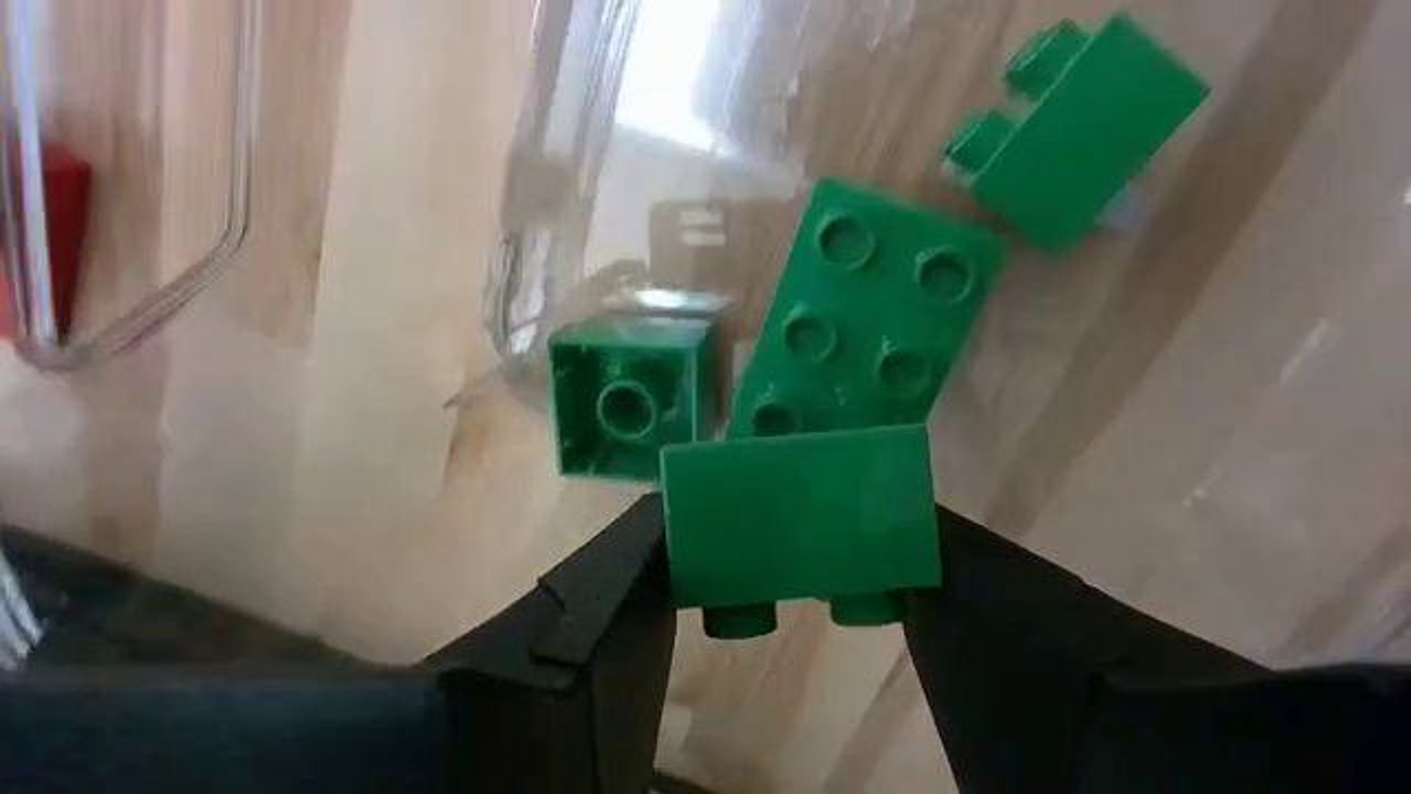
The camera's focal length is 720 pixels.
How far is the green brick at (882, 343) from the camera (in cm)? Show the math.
Physical size ≈ 3.2 cm
Edge pixels: (772, 302), (950, 369)
Apparent size = √((950 − 772)² + (369 − 302)²) = 190 px
Distance from the camera = focal length × physical size / apparent size = 720 × 3.2 / 190 = 12.1 cm
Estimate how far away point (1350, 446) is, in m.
0.16
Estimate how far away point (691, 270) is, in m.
0.17
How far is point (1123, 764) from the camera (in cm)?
5.2
